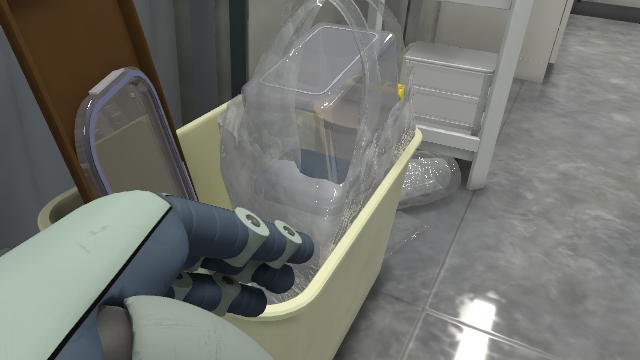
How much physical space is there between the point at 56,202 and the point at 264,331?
0.241m

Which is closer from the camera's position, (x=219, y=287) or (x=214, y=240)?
(x=214, y=240)

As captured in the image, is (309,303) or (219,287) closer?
(219,287)

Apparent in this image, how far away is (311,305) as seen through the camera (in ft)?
1.368

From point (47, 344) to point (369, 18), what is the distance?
38.35 inches

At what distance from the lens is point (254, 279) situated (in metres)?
0.181

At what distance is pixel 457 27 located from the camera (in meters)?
1.735

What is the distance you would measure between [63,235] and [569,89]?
5.976 feet

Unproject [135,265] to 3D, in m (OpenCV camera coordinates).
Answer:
(-0.033, 0.015, 0.090)

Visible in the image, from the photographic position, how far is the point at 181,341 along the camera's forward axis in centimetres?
7.5

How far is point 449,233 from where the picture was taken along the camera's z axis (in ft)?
2.951

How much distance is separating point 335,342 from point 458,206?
479mm

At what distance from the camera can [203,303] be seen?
0.169 m

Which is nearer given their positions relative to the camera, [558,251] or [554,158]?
[558,251]

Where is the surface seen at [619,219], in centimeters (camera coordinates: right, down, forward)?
(58.8, 7.8, 97.6)

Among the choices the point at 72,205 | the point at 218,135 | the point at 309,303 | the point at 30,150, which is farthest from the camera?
the point at 218,135

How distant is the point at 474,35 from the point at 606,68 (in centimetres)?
59.4

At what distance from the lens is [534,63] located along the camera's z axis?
167.5 cm

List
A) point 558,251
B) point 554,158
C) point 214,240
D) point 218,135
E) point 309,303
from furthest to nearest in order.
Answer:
point 554,158 > point 558,251 > point 218,135 > point 309,303 > point 214,240

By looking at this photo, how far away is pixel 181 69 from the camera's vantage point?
2.640ft

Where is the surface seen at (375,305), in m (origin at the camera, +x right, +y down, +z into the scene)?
(0.082, 0.184, 0.731)

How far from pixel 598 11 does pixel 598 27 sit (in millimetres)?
290

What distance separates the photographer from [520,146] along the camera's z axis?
1.241 metres
